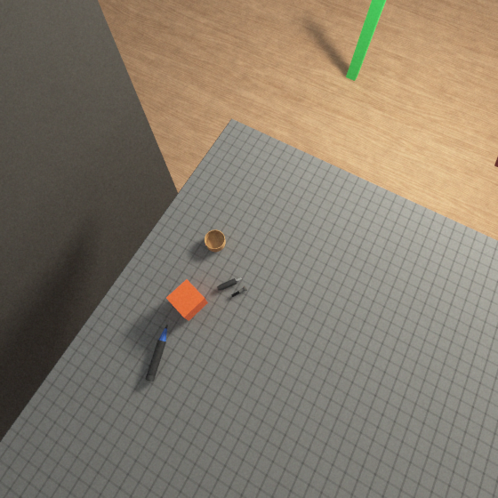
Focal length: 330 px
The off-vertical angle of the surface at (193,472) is 90 deg.
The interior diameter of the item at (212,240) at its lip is 36 millimetres.
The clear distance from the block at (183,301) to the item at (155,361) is 30 millimetres.
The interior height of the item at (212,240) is 14 millimetres.
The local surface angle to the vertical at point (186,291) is 90 deg.
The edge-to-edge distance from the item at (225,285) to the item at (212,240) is 61 millimetres.
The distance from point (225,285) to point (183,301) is 82 millimetres.
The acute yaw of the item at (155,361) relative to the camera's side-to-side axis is 76 deg.
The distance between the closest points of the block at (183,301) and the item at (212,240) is 73 millimetres.
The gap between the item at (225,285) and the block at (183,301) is 28 millimetres.
